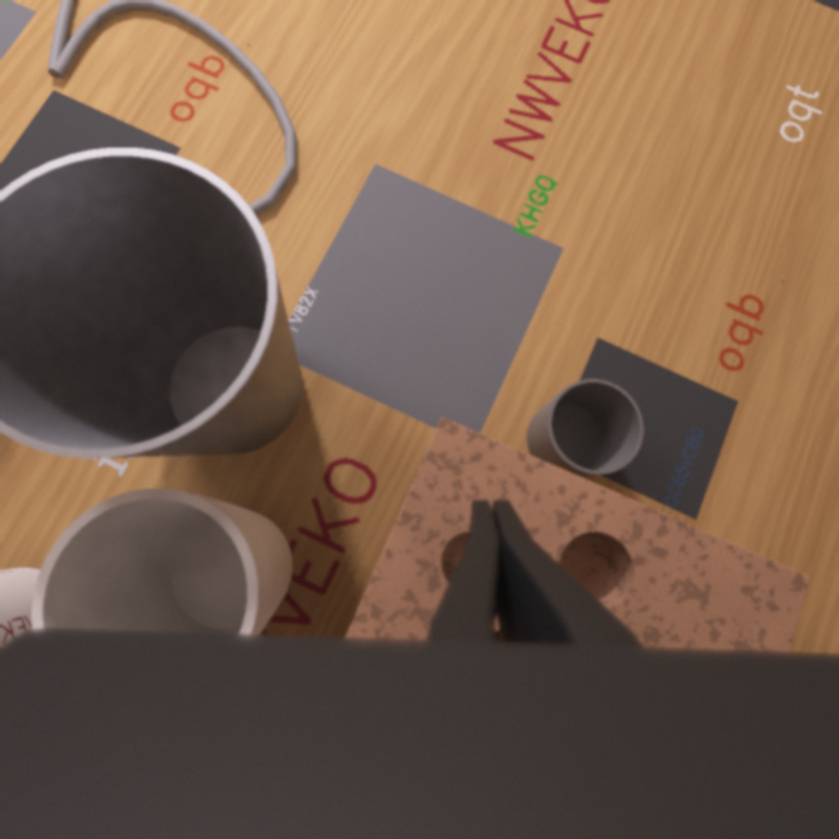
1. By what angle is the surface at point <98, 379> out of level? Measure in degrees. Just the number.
83
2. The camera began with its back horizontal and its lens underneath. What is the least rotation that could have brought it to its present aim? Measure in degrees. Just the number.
10
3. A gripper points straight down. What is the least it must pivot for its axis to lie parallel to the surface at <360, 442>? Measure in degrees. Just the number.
90
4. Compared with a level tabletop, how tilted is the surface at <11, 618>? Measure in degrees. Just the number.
90
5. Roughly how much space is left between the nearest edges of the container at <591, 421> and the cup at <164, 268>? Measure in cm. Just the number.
10
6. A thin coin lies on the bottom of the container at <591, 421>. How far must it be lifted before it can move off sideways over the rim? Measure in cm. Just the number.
4
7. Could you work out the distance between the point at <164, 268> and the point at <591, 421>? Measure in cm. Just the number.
19
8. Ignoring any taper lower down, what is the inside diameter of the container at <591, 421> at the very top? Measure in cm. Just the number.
4
